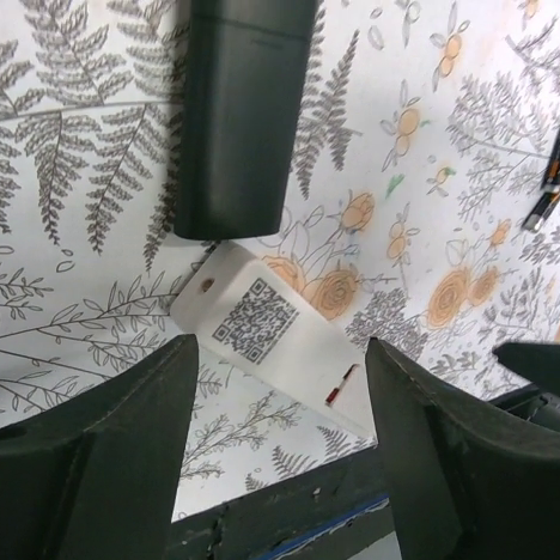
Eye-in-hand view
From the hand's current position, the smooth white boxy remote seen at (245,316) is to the left.
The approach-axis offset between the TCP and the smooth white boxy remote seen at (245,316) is 0.014m.
